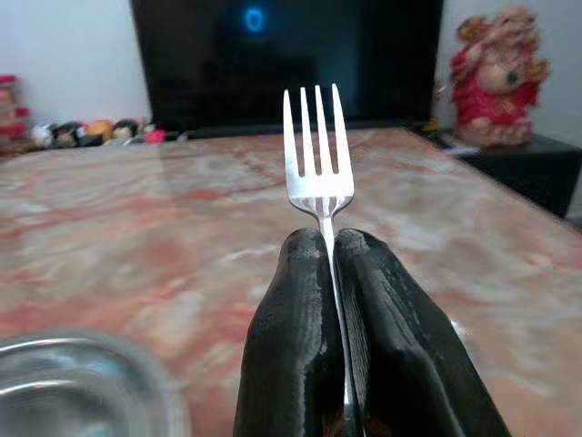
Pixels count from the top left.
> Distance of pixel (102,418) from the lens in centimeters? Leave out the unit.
16.6
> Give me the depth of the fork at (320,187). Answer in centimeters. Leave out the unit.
12.6
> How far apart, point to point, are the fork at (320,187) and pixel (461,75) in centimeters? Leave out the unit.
140.3
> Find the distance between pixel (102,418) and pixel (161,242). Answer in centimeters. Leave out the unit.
25.1
